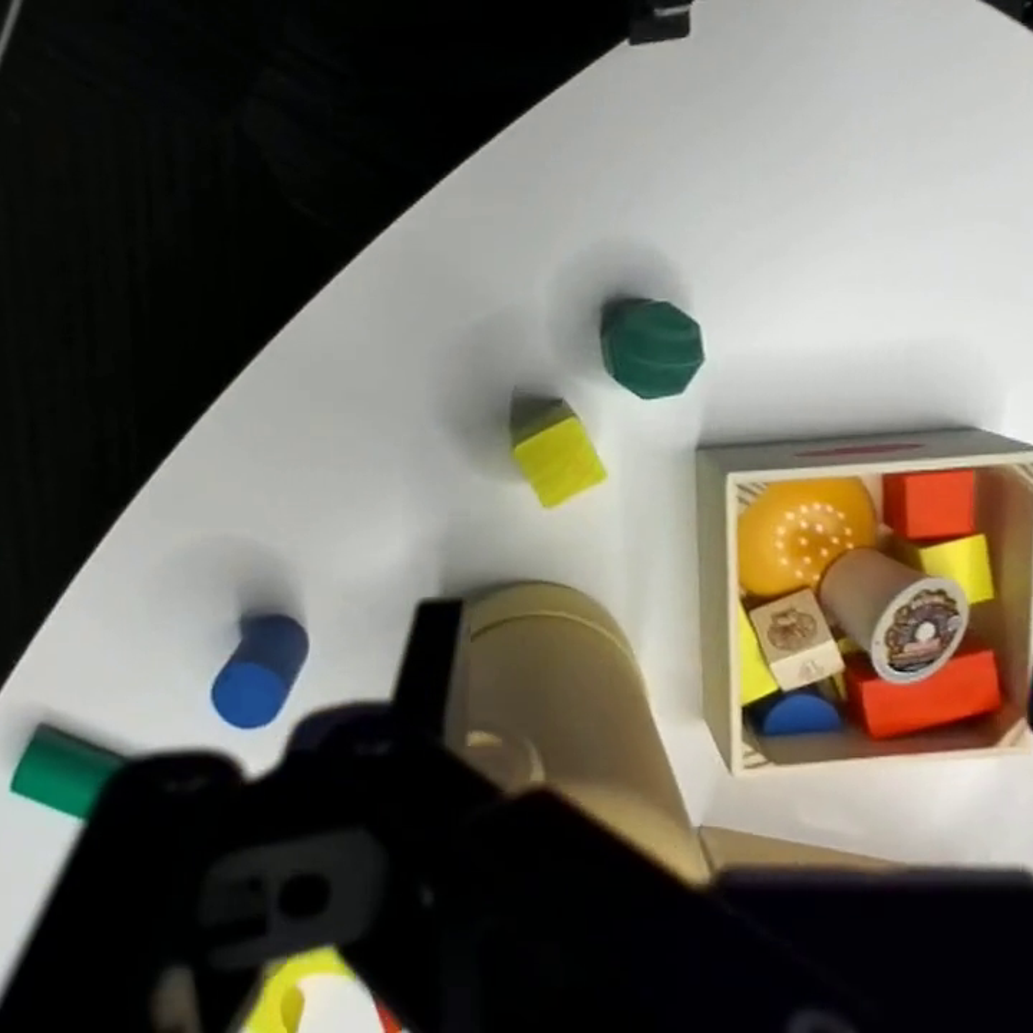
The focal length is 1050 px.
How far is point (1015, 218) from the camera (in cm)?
46.3
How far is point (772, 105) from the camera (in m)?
0.447
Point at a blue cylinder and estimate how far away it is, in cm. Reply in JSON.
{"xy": [260, 670], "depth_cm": 42.5}
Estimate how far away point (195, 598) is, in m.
0.478
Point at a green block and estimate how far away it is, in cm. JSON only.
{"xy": [653, 349], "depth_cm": 42.1}
